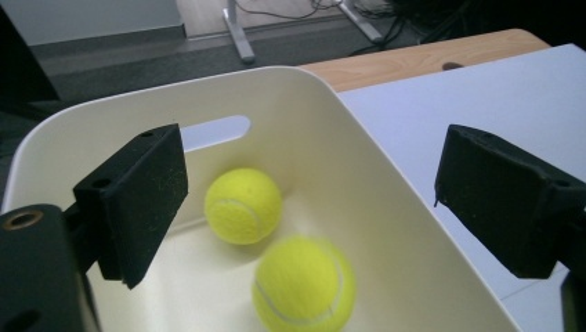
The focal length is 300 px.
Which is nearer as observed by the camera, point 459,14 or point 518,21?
point 518,21

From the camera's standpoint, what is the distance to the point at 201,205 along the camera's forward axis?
0.901 ft

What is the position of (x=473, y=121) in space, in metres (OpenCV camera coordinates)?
(0.251, -0.061, 0.411)

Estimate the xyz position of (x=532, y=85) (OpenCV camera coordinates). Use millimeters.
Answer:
(388, -129, 477)

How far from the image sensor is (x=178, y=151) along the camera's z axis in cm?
9.3

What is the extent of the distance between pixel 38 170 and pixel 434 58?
57.5cm

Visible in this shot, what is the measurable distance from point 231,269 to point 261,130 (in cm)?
12.3

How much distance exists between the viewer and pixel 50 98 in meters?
1.161

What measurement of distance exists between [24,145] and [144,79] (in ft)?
4.547

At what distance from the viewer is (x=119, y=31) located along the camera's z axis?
1452 millimetres

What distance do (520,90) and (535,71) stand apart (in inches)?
3.00

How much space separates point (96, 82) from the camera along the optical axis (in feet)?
4.385

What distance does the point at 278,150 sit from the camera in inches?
10.46

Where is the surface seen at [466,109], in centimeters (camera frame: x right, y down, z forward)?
(24.9, -7.9, 42.3)

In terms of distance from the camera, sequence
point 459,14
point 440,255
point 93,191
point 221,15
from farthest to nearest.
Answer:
point 221,15, point 459,14, point 440,255, point 93,191

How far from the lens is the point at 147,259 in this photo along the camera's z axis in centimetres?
7.5

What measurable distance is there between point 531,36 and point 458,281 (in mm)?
695

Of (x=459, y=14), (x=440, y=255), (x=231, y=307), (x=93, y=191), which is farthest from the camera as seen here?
(x=459, y=14)

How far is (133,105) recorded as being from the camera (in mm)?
185

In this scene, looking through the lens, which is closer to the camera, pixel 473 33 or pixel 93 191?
pixel 93 191

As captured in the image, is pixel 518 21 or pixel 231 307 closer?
pixel 231 307

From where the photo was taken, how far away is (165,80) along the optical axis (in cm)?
138.1

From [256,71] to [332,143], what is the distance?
7.3 cm
